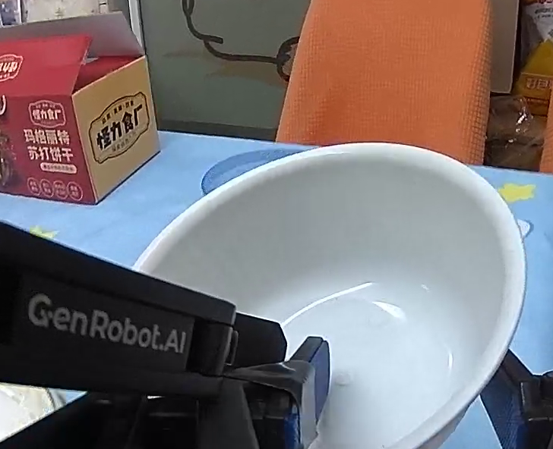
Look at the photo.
The spot at pixel (4, 390) and the spot at pixel (219, 428): which is further from the camera?
=> Looks like the spot at pixel (4, 390).
The spot at pixel (166, 46) and the spot at pixel (445, 369): which is further from the camera?
=> Looks like the spot at pixel (166, 46).
The spot at pixel (383, 135) and the spot at pixel (156, 47): which is further from the camera?
=> Looks like the spot at pixel (156, 47).
How far do you reckon the spot at pixel (383, 135) is from the spot at pixel (445, 369)?
=> Roughly 33.6 in.
Calculate the distance from the spot at pixel (166, 46) to the spot at pixel (156, 47).
=> Looks like 1.8 in.
Looking at this photo, what's the depth of the spot at pixel (203, 221)?
=> It's 6.5 in away.
I need the actual distance from the spot at pixel (4, 390) to the spot at pixel (203, 221), not the on-screen one.
=> The distance is about 8.1 in.
